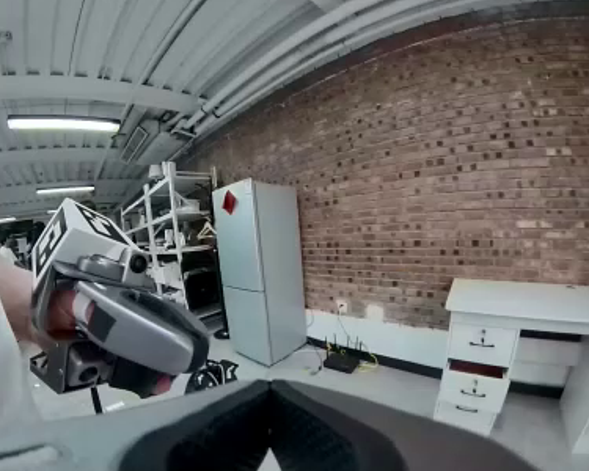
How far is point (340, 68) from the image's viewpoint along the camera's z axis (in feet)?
6.067

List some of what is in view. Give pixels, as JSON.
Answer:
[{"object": "desk", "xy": [559, 321]}]

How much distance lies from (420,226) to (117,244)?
5.744ft

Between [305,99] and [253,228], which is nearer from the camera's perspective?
[253,228]

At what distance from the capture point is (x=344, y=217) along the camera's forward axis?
1962 millimetres

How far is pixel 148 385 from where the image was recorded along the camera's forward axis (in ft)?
0.463

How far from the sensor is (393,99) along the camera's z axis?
161.4 cm

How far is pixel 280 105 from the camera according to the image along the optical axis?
229.1 cm

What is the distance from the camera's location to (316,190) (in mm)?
2116

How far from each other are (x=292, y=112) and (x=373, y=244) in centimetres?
144.9

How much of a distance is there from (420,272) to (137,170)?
5.669 metres

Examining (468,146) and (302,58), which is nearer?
(468,146)

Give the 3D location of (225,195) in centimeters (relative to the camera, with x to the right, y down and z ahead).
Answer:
(-56.2, -33.7, 189.1)

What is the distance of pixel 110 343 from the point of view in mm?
113

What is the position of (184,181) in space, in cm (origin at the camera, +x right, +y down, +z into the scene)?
(-133.8, -69.2, 272.0)

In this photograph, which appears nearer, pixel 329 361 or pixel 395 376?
pixel 395 376

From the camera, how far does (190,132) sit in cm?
294.0

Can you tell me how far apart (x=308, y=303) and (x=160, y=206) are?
272.0cm
